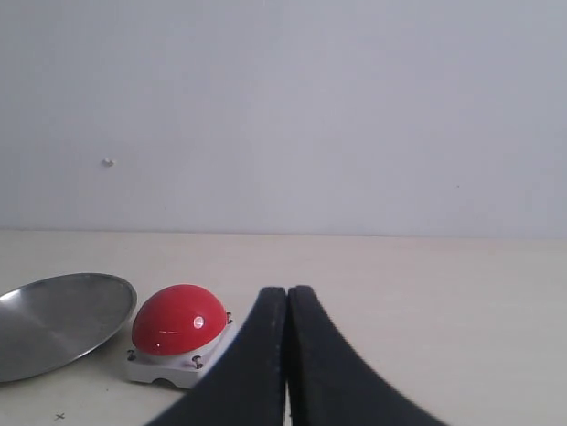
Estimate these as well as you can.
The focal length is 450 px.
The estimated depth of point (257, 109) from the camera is 662 millimeters.
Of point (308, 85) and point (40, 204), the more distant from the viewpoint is point (40, 204).
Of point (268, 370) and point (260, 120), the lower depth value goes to point (268, 370).
